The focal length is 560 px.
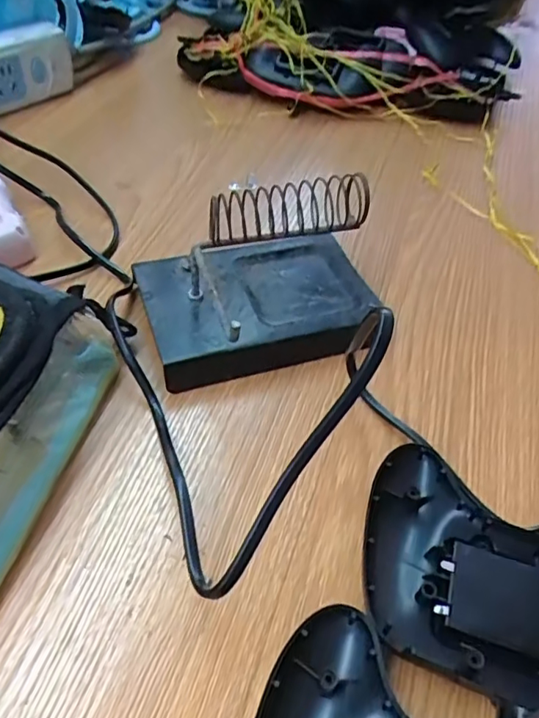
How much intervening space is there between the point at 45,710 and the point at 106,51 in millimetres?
599

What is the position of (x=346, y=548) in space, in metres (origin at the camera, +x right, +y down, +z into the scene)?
(0.032, 0.079, 0.233)

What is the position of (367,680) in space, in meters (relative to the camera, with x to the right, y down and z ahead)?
(0.034, 0.111, 0.193)

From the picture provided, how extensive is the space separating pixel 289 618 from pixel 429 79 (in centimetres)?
48.6

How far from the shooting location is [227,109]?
511 millimetres

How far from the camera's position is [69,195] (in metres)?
0.394

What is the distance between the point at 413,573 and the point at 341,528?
3.3 cm

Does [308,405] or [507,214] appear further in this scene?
[507,214]

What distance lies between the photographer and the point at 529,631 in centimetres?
20.5

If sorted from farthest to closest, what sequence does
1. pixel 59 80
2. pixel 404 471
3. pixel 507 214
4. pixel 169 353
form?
pixel 507 214 → pixel 59 80 → pixel 169 353 → pixel 404 471

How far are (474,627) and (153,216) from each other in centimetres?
31.3

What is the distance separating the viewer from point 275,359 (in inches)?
11.61

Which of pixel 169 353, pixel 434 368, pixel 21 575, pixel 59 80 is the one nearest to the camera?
pixel 21 575

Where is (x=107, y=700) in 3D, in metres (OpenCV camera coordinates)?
(-0.056, 0.119, 0.194)

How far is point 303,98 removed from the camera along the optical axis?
0.496 meters

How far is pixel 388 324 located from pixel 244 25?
0.516m

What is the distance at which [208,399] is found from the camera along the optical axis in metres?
0.287

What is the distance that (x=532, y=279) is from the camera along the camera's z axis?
37.3 cm

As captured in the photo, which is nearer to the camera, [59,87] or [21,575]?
[21,575]

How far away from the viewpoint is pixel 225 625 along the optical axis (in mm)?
212

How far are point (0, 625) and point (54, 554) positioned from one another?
1.18 inches

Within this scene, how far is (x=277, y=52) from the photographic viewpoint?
51.6 centimetres

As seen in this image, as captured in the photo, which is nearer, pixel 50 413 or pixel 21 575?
pixel 21 575
